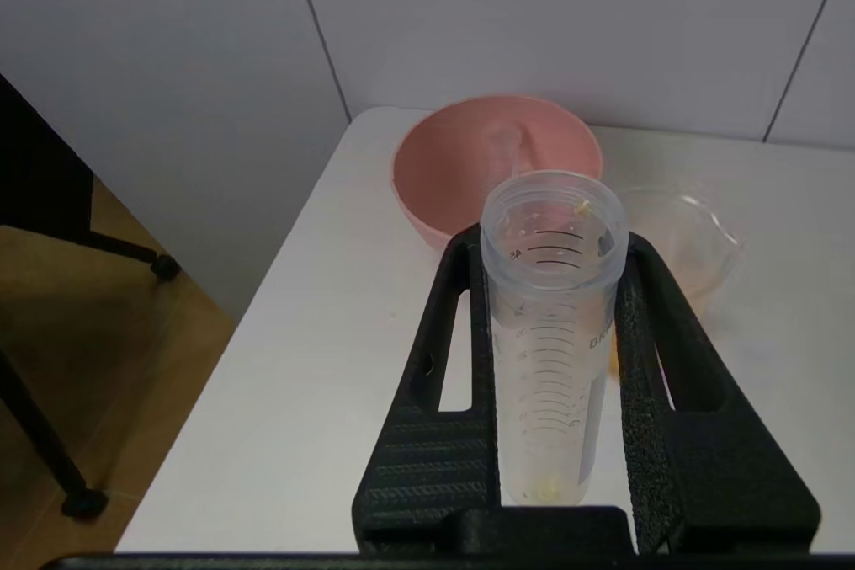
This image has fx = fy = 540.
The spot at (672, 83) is 5.3 centimetres above the table.
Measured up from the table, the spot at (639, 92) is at 4.2 centimetres.
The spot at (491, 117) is 6.5 centimetres above the table.
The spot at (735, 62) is 7.7 centimetres above the table.
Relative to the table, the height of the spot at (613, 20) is 10.9 centimetres.
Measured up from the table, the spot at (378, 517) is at 27.7 centimetres.
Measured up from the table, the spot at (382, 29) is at 9.2 centimetres.
